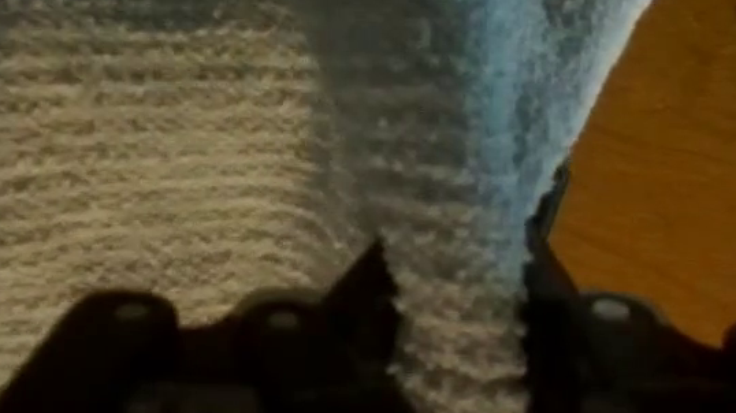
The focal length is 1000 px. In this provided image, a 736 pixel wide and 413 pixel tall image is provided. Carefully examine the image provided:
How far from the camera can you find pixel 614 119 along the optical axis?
349 mm

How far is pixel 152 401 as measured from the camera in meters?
0.11

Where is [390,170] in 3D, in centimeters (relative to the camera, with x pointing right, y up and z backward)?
(0.3, 0.5, -14.7)

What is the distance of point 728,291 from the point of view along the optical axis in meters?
0.37

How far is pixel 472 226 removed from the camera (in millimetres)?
145

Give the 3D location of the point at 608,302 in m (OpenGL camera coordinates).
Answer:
(0.031, -0.012, -0.136)

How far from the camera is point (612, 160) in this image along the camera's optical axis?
353mm

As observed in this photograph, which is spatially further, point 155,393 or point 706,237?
point 706,237

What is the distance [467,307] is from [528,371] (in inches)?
0.52

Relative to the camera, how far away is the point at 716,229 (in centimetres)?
36.3

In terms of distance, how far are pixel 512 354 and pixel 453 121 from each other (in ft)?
0.11

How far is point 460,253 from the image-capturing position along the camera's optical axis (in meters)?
0.14

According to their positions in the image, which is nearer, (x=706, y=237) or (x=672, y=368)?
(x=672, y=368)

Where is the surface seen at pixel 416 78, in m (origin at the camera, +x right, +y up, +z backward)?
(0.007, 0.019, -0.146)

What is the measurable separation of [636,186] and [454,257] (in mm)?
226

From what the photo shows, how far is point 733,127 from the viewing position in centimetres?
35.5

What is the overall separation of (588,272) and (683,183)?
4.4cm

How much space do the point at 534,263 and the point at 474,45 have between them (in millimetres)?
33

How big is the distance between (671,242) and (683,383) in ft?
0.86

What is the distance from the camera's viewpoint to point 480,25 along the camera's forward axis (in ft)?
0.48
